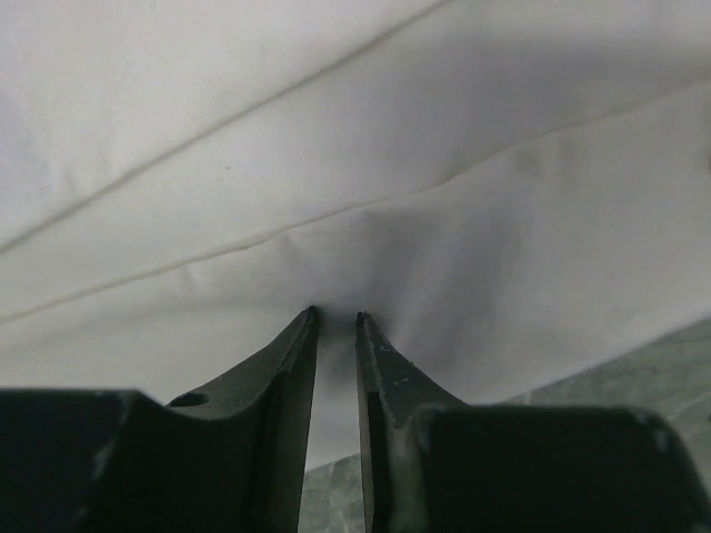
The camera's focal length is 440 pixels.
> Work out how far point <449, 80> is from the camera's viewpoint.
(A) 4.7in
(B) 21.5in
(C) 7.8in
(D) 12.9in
A
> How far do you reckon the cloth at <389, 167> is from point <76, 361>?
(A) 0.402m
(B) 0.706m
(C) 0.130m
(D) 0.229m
C
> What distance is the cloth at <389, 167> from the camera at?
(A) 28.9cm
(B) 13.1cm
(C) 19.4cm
B
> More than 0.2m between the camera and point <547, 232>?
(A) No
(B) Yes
A
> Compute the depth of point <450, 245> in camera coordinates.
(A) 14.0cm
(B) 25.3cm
A
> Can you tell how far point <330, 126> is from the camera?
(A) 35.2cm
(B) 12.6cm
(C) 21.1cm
B
